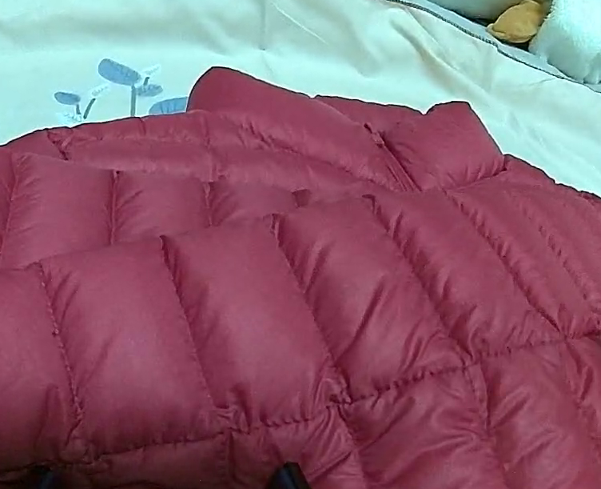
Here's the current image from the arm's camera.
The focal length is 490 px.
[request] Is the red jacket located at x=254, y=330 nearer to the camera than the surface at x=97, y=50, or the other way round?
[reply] The red jacket located at x=254, y=330.
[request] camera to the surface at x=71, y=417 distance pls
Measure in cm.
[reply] 9.8 cm.
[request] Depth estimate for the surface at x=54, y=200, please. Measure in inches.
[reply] 5.9 in.
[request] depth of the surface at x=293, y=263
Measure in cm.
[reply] 14.7 cm.
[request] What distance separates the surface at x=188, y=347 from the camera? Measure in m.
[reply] 0.117 m.
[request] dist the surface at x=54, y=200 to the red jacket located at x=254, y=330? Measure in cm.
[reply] 8.4 cm.
